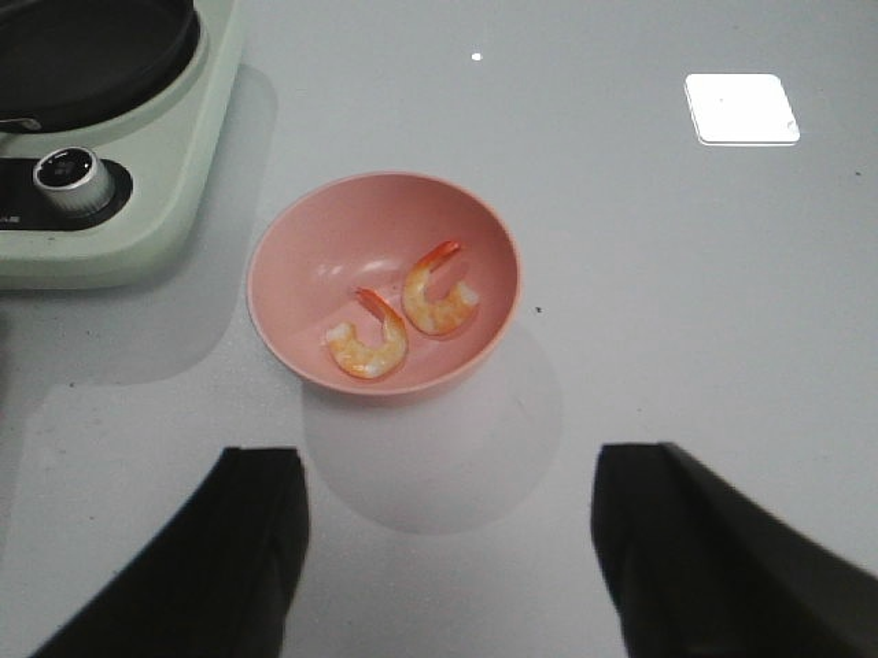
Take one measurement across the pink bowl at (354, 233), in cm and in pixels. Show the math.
Real size: about 13.2 cm
Edges: (247, 285), (519, 285)
Size in the image = 519 - 247 = 272 px
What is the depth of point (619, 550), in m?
0.10
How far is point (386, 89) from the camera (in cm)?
49.4
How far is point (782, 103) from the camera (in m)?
0.48
